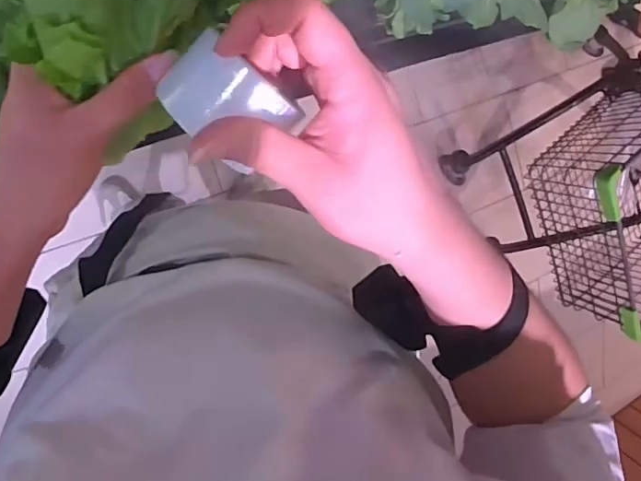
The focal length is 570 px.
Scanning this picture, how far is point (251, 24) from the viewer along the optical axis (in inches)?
8.89

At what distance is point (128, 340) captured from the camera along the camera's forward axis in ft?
1.09

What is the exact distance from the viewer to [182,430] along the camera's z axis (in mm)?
282

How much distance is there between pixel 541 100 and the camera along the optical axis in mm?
1697

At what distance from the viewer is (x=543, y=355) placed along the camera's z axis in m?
0.34

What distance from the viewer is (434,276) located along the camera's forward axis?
291mm

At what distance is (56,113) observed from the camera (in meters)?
0.28

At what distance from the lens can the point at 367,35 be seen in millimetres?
701

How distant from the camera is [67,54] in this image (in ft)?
0.84

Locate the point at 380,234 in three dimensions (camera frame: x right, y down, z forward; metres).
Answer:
(0.028, -0.002, 0.269)
